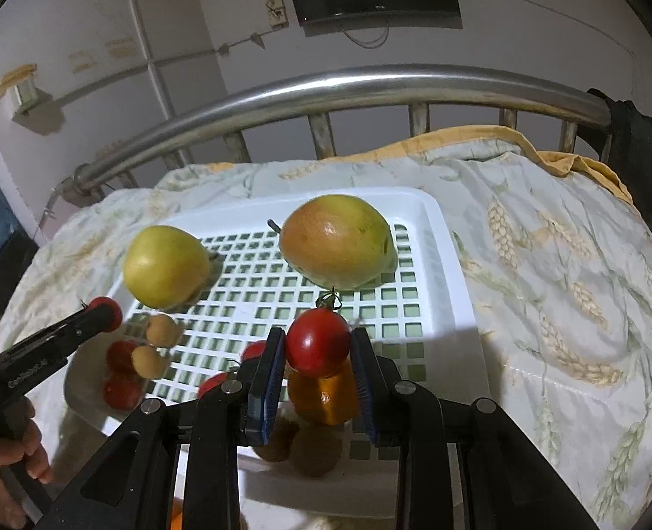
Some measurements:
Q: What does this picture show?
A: A black gripper is at a red tomato over a white tray of fruit and other round items, set on a patterned cloth near a metal rail.
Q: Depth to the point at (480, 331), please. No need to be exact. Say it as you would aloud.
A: sixteen centimetres
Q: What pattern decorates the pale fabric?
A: It has a printed pattern of wheat ears and leaves.
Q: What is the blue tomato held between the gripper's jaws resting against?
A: The tomato there is red, not blue.
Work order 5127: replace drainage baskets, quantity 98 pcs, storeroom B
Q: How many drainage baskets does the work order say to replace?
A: The work order calls for 98 pcs.
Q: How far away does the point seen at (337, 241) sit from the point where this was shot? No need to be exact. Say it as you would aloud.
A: sixteen centimetres
